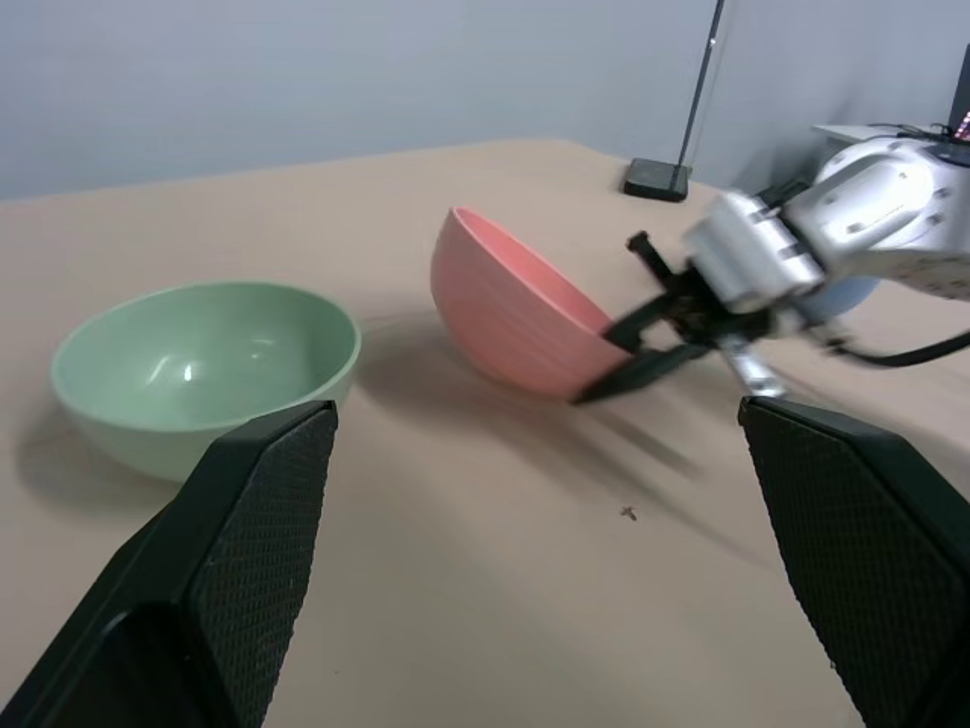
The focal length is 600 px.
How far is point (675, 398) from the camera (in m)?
0.366
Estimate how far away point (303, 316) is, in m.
0.342
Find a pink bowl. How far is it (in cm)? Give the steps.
Position in the image: (526, 326)
Opposite edges: (435, 248), (590, 382)
Size in the image = √((590 - 435)² + (382 - 248)²) = 205 px
Physical size ≈ 10.9 cm
Distance = focal length · physical size / size in the image = 600 · 10.9 / 205 = 31.9 cm
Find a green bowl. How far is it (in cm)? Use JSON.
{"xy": [170, 370], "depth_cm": 32.5}
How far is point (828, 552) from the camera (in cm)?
7.7
